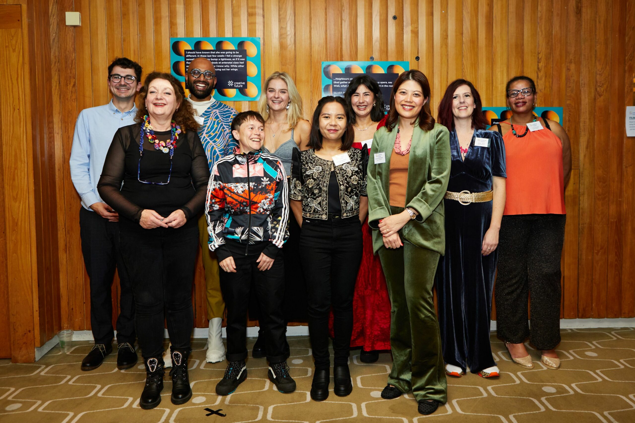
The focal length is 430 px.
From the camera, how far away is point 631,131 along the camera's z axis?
3545mm

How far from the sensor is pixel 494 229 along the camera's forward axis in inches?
104

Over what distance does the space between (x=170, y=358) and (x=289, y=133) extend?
1748 mm

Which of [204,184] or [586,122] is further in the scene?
[586,122]

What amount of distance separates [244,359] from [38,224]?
6.02 ft

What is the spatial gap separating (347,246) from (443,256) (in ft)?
2.15

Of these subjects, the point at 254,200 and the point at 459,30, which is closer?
the point at 254,200

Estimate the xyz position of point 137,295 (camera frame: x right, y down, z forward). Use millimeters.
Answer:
(-1021, 478, 2438)

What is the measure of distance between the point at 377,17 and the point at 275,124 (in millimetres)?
1274

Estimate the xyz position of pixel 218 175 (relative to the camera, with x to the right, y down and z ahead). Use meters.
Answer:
(-0.57, -0.21, 2.46)

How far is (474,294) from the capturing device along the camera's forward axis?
2.67m

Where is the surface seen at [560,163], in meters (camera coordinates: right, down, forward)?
(1.67, -0.33, 2.94)

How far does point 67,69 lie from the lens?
3365 mm

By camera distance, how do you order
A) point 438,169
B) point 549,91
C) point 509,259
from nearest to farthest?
point 438,169 → point 509,259 → point 549,91

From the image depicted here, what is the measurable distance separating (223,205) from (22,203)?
1.64m

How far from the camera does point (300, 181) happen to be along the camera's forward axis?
8.27 ft

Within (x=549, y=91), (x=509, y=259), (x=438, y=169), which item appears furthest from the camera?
(x=549, y=91)

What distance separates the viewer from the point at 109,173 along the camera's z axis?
242cm

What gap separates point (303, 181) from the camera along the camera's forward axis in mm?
2506

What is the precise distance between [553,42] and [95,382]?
422cm

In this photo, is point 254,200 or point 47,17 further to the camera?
point 47,17

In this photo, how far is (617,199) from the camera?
142 inches

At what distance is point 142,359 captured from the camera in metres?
3.04
